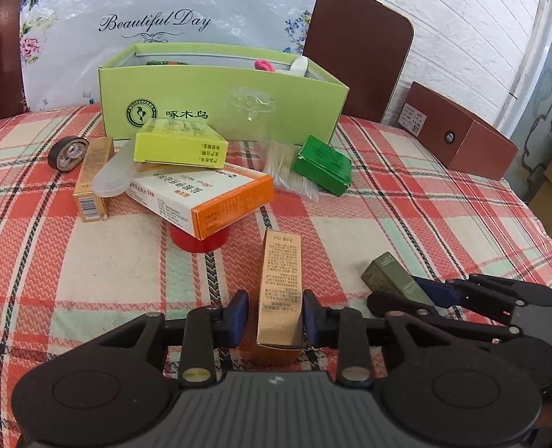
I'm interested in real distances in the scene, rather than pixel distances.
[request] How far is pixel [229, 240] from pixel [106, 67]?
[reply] A straight line from pixel [229, 240] to pixel [106, 67] would be 22.9 cm long.
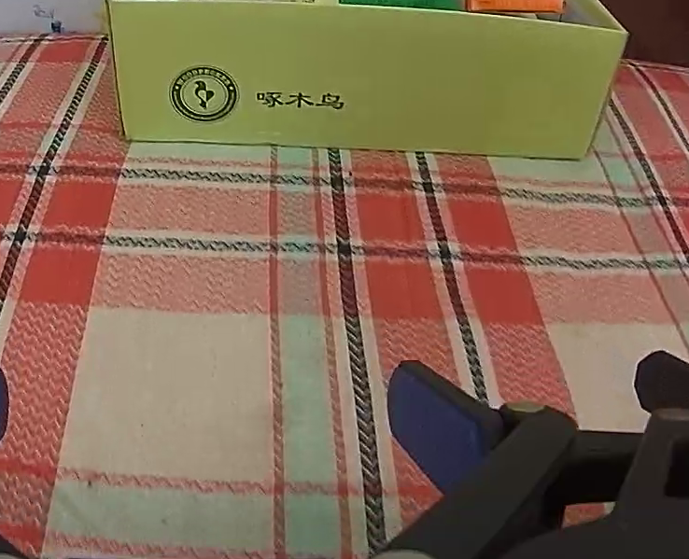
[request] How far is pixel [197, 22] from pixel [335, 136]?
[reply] A straight line from pixel [197, 22] to pixel [335, 136] would be 10.1 cm long.
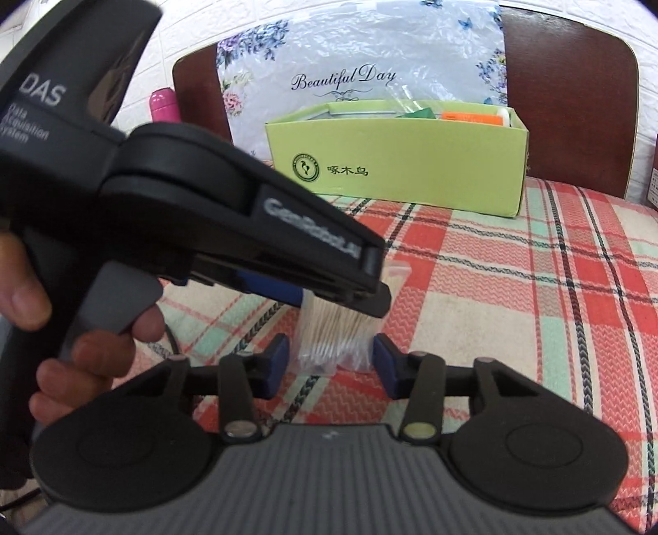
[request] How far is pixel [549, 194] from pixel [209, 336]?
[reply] A straight line from pixel [549, 194] to pixel [209, 336] would be 37.6 cm long.
